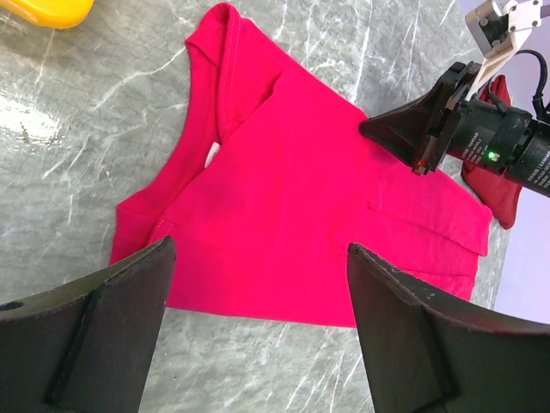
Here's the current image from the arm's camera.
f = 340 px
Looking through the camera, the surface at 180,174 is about 11 in away.
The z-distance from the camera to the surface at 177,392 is 12 in.
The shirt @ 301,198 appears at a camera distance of 14 in.
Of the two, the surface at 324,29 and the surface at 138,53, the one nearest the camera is the surface at 138,53.
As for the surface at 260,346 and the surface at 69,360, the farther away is the surface at 260,346.
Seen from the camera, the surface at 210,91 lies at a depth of 11 in.
